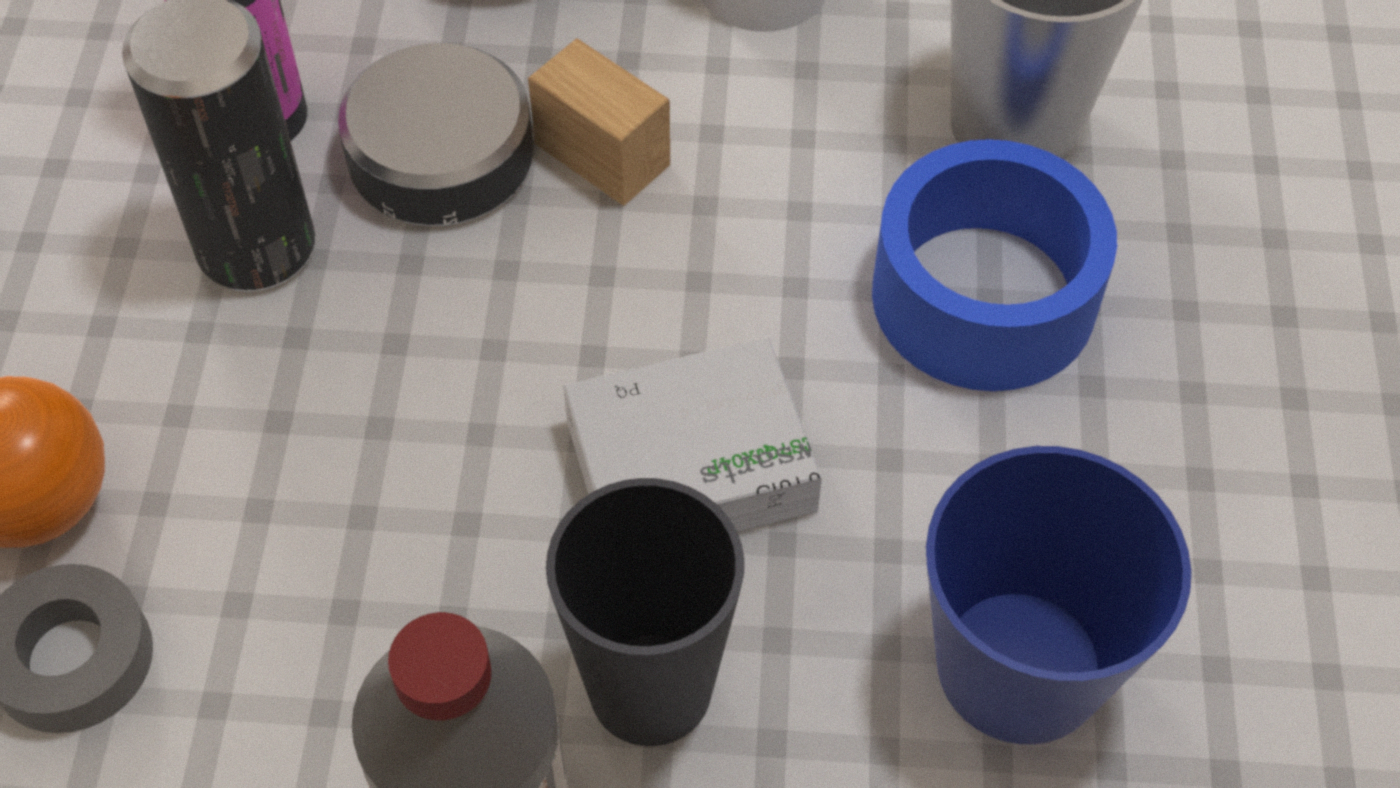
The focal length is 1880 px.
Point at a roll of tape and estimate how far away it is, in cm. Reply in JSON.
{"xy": [1010, 205], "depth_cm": 82.5}
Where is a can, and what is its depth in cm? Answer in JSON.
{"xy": [436, 134], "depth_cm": 82.5}
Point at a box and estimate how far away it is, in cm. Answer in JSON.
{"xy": [701, 432], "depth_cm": 75.0}
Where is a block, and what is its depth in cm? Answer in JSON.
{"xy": [600, 121], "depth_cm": 81.5}
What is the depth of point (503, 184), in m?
0.834
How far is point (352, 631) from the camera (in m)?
0.734
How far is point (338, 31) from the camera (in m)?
0.905
